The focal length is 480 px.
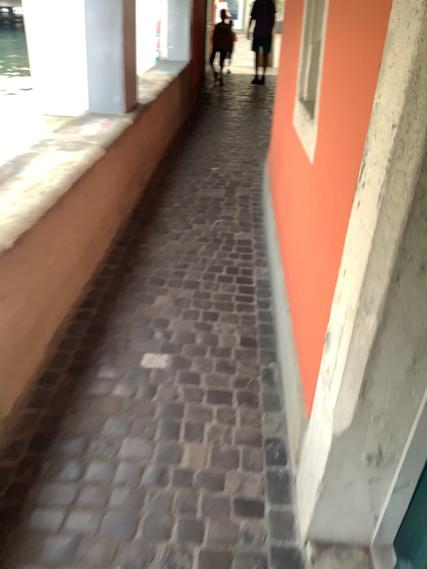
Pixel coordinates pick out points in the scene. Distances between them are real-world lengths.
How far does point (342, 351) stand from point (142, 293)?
160 centimetres

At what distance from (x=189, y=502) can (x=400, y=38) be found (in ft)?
4.52

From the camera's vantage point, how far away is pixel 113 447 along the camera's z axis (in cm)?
168

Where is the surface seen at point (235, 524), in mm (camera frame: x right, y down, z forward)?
(70, 751, 1450)

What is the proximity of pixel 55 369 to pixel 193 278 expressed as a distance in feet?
3.17

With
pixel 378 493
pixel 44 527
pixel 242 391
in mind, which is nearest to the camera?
pixel 378 493

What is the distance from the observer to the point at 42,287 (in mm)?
1971

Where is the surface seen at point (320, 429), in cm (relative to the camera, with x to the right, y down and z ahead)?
(30, 41, 130)

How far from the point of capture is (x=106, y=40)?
3264mm

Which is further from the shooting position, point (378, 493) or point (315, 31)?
point (315, 31)

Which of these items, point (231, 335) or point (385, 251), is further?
point (231, 335)

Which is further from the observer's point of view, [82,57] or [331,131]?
[82,57]

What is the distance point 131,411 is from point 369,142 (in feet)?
4.32

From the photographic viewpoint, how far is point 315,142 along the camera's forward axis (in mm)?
1656

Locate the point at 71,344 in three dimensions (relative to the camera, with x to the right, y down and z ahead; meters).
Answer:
(-0.64, 0.30, 2.16)

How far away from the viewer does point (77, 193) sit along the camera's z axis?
2.32 meters

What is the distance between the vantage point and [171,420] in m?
1.80

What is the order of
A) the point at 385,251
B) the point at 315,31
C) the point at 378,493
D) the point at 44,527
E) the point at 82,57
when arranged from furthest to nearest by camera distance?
the point at 82,57, the point at 315,31, the point at 44,527, the point at 378,493, the point at 385,251

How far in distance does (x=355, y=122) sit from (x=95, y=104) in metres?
2.72

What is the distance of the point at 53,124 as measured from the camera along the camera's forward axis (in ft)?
10.2

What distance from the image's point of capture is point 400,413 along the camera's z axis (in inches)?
44.5

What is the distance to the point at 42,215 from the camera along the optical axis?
1960 millimetres

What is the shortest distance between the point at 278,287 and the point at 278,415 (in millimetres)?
695
